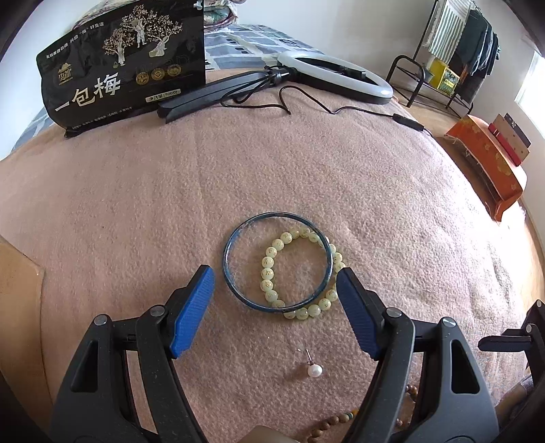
What's the range from the camera to point (185, 119), in inches? Reply in plain English.

About 8.2 inches.

I'm wondering how far point (321, 207) is from point (344, 100). Give it in inches. Reply in plain English.

9.1 inches or so.

Which is farther away in this picture, point (140, 202) or point (300, 139)? Reply in plain English.

point (300, 139)

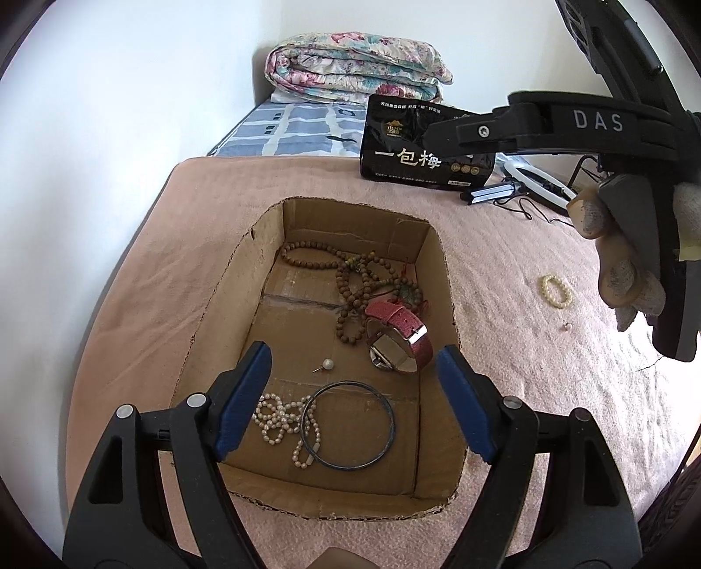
What's the range from the camera to point (447, 82), in inches? Reply in plain English.

About 34.3 inches.

I'm wondering how far point (346, 378) is from point (416, 444). Give it in inches. Reply in plain English.

3.1 inches or so.

Which is farther away in this picture, point (322, 86) or point (400, 120)? Reply in plain English.

point (322, 86)

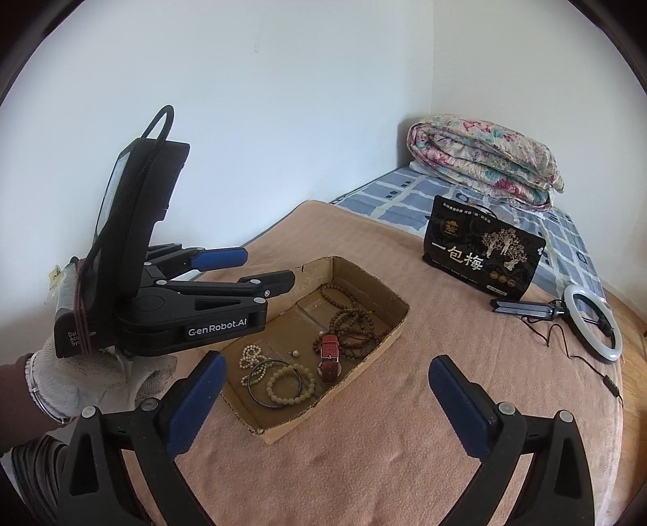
What's the range from the camera to point (308, 191), in inches? Reply in plain English.

About 26.2 inches.

I'm wondering how far point (318, 300) is from point (456, 415). Give it in inches. Reply in plain English.

13.5 inches or so.

Which is farther away in this picture, point (208, 109) or point (456, 415)? Reply in plain English.

point (208, 109)

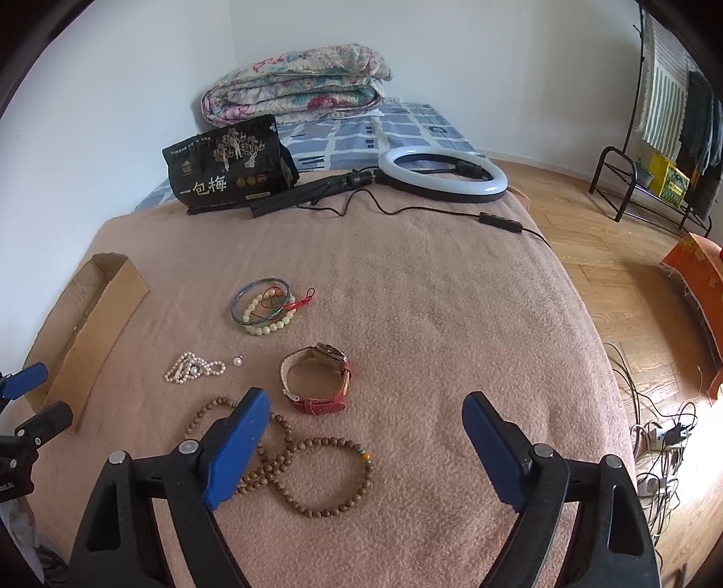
What's the range from the camera to point (286, 90), in inches? Reply in plain English.

About 30.2 inches.

I'm wondering how far point (447, 101) is from point (272, 197). Give it in inches. Reply in plain English.

53.4 inches or so.

Which is farther away in this picture, point (142, 208) or point (417, 491)? Reply in plain English.

point (142, 208)

